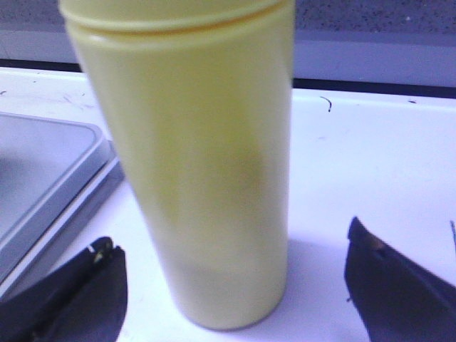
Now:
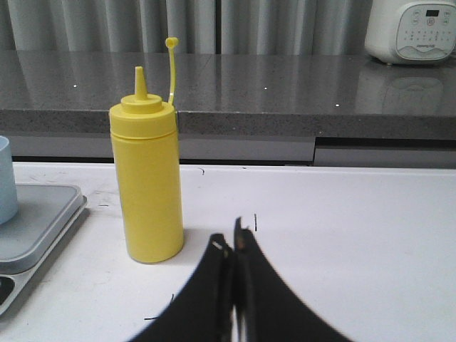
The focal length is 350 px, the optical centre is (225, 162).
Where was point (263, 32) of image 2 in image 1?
out of view
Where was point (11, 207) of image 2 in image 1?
out of view
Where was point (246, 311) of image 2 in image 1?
on the gripper
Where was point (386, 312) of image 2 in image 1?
out of view
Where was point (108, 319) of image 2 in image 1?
out of view
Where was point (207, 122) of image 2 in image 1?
[352, 5]
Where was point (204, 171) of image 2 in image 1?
[331, 103]
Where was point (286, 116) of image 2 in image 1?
out of view
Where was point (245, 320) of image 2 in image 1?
on the gripper
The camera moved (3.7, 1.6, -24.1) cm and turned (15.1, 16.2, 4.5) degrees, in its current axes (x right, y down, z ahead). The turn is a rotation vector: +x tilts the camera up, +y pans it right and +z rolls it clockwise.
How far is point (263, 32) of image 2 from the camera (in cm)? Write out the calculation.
Same point in image 1: out of view, so can't triangulate
Depth by eye ≈ 107.5 cm
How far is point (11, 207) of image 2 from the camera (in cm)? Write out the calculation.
Same point in image 1: out of view, so can't triangulate
Depth by eye ≈ 38.1 cm
